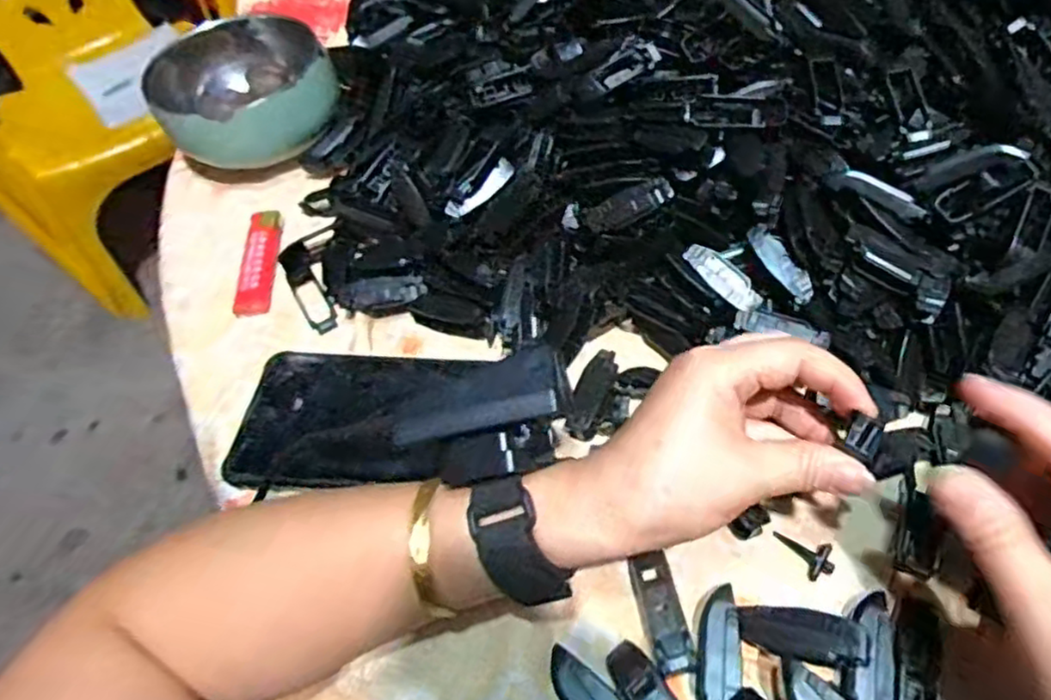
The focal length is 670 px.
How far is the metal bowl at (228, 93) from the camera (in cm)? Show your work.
Edge pixels: (142, 90), (340, 90)
Physical span ≈ 14.2 cm
Span in pixels = 340 − 142 = 198 px
Distance from the camera = focal length × physical span ÷ span in pixels = 670 × 14.2 ÷ 198 = 48.1 cm
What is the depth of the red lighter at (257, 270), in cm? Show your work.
Edge pixels: (267, 211), (249, 316)
Physical span ≈ 6.9 cm
Span in pixels = √((267 − 249)² + (316 − 211)²) = 107 px
Distance from the camera = focal length × physical span ÷ span in pixels = 670 × 6.9 ÷ 107 = 43.2 cm
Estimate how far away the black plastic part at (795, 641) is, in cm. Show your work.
Edge pixels: (739, 622), (866, 647)
Physical span ≈ 5.4 cm
Span in pixels = √((866 − 739)² + (647 − 622)²) = 129 px
Distance from the camera = focal length × physical span ÷ span in pixels = 670 × 5.4 ÷ 129 = 28.0 cm
